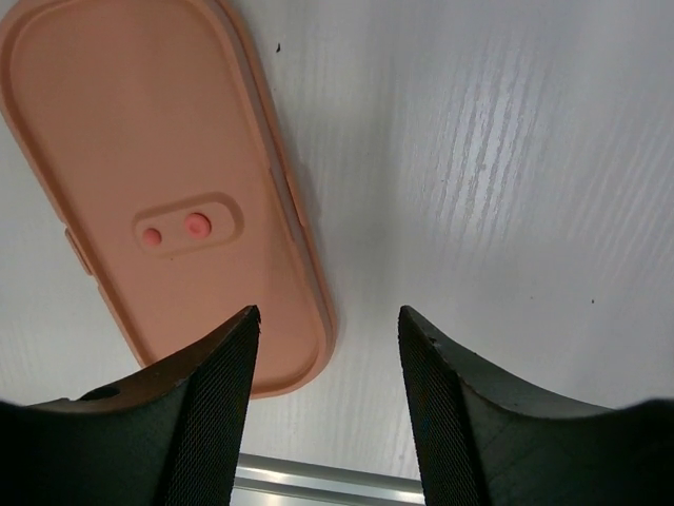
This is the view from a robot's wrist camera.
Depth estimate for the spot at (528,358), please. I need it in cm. 19.5 cm
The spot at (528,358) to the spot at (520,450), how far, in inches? 6.2 in
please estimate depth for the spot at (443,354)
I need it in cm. 9.9 cm
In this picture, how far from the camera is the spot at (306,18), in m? 0.144 m
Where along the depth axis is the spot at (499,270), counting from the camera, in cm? 17.8 cm
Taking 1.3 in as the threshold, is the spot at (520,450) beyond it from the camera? Yep
